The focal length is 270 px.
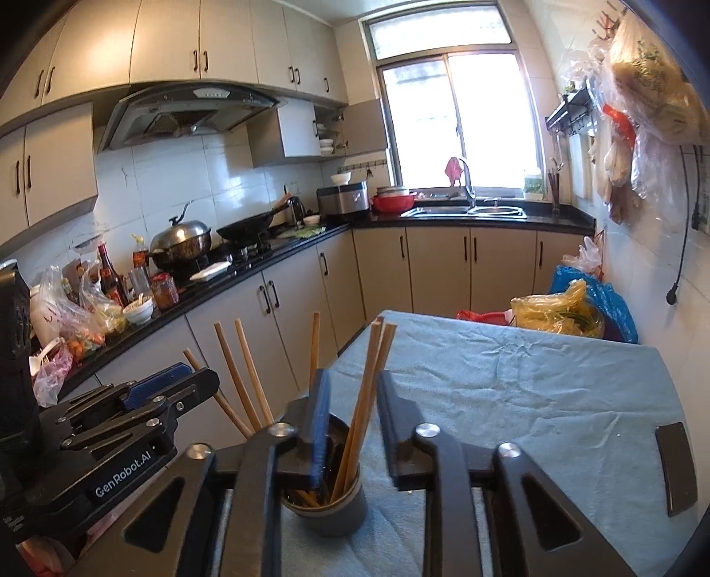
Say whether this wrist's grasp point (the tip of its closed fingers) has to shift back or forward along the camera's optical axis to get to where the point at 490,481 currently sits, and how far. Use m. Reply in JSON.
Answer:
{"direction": "back", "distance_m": 0.073}

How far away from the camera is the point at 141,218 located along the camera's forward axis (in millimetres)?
1007

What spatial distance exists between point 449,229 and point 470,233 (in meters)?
0.114

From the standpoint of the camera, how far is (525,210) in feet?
4.479

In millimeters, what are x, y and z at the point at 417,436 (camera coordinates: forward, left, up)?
(72, -20, -38)

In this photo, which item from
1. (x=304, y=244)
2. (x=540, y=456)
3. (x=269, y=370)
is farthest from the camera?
(x=304, y=244)

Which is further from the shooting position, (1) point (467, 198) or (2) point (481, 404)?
(1) point (467, 198)

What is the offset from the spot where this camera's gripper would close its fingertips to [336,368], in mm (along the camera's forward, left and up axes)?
(357, 27, -77)

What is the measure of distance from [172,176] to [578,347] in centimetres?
174.7

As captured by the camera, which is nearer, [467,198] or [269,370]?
[269,370]

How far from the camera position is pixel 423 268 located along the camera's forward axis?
5.045ft

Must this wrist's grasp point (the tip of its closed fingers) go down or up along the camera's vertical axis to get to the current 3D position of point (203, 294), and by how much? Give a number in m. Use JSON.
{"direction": "up", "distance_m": 0.075}

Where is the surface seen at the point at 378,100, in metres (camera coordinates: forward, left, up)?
(1.621, -0.215, 1.553)

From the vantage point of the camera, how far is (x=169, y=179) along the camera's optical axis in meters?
1.093

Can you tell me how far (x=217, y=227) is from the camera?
142.0 cm

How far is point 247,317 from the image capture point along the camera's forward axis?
3.505 ft

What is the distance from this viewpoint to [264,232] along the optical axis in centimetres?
137.3

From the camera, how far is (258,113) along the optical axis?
1.146 meters

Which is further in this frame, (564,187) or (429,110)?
(429,110)

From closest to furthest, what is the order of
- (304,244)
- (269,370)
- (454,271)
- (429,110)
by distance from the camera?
(269,370) < (304,244) < (454,271) < (429,110)

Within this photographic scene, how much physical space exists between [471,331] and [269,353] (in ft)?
3.052

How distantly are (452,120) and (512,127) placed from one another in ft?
1.476

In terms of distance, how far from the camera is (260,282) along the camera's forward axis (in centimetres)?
110.5

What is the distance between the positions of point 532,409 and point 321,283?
1265 mm

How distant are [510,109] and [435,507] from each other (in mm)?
2164

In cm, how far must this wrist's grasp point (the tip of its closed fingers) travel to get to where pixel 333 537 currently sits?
22.7

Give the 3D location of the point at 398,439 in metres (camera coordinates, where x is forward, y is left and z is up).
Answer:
(0.073, -0.014, -0.039)
